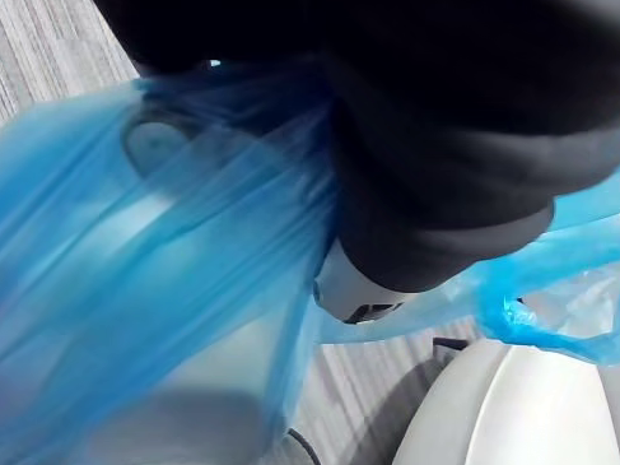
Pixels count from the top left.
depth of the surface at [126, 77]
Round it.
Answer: Maybe 70 cm.
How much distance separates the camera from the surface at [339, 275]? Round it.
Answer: It's about 10 cm away.
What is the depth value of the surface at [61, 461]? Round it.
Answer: About 12 cm.
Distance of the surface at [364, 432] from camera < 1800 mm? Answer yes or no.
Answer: yes
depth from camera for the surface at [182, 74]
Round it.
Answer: The surface at [182, 74] sits about 9 cm away.
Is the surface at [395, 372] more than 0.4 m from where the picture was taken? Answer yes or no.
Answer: yes
